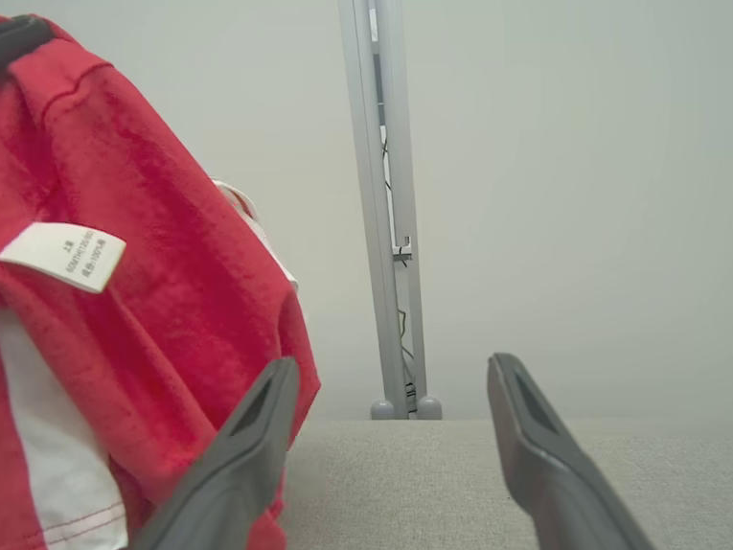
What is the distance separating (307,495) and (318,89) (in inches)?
20.48

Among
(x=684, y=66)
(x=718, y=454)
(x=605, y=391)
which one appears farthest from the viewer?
(x=605, y=391)

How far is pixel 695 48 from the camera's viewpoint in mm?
573

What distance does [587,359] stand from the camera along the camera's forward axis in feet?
2.221

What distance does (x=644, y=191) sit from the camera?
61.7 cm

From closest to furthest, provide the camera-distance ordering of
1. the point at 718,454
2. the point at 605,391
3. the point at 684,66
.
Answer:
the point at 718,454 → the point at 684,66 → the point at 605,391

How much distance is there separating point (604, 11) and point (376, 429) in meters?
0.560

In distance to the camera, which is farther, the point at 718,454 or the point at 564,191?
the point at 564,191

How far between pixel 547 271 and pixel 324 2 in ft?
1.501

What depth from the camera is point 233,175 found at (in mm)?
701

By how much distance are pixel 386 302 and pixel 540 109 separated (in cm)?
33.2

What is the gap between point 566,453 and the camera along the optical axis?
7.3cm

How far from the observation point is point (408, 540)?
0.283 meters

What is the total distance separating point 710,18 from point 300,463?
67.7cm

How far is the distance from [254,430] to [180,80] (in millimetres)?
710

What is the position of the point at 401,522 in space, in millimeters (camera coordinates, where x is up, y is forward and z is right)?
(-167, 300, 23)

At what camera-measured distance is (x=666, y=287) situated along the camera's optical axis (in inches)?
24.98

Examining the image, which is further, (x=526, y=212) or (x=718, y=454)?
(x=526, y=212)

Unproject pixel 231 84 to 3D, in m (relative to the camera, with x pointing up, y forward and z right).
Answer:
(0.254, 0.676, -0.182)

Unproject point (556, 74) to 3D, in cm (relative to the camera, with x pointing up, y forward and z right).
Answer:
(25.0, 61.0, 23.8)

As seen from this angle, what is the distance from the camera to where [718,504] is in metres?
0.287

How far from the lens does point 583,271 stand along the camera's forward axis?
0.653 meters
